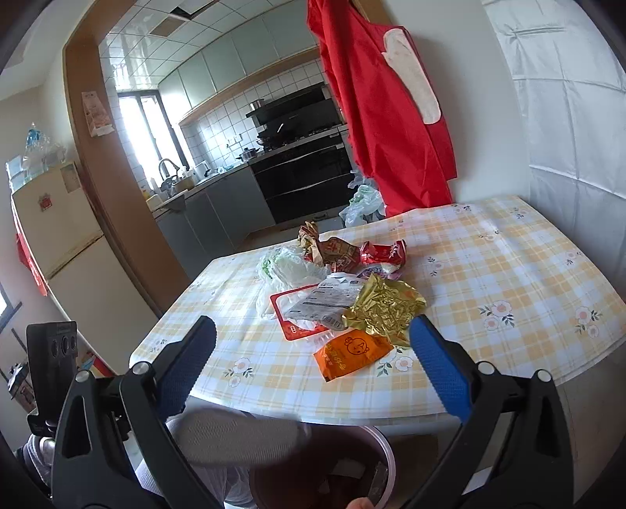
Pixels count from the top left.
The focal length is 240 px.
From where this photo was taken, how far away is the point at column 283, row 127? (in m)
2.193

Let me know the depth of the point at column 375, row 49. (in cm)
47.2

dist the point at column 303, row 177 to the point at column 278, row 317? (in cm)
191.6

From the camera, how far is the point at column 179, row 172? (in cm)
239.0

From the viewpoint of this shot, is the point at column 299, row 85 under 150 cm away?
no

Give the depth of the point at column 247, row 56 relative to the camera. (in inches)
69.5

